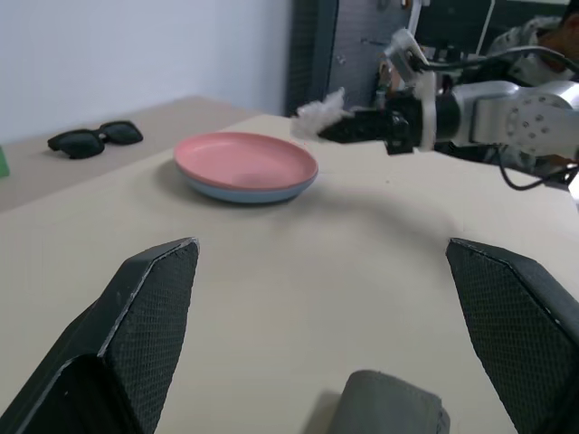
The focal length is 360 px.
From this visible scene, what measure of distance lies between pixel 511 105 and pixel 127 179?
1.479 ft

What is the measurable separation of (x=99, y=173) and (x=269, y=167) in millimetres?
231

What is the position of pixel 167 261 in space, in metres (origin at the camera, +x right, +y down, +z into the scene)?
(-0.027, 0.009, 0.081)

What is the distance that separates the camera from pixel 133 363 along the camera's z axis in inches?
2.49

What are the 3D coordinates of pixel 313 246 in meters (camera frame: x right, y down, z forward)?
(0.025, 0.026, 0.376)

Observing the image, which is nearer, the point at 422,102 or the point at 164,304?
the point at 164,304

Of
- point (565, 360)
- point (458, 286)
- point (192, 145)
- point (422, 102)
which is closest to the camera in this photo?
point (565, 360)

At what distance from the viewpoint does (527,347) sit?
68 millimetres

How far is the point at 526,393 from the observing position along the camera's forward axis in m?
0.07

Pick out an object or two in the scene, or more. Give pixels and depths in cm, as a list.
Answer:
- light blue plate [243, 194]: 41.5 cm

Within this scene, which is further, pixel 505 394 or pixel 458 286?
pixel 458 286

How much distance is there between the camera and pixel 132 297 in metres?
0.07

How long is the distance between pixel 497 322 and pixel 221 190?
1.196ft

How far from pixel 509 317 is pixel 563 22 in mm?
990

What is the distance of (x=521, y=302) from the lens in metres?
0.07

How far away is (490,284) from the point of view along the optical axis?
0.262 ft

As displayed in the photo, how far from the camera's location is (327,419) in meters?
0.22

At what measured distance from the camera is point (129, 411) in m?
0.06
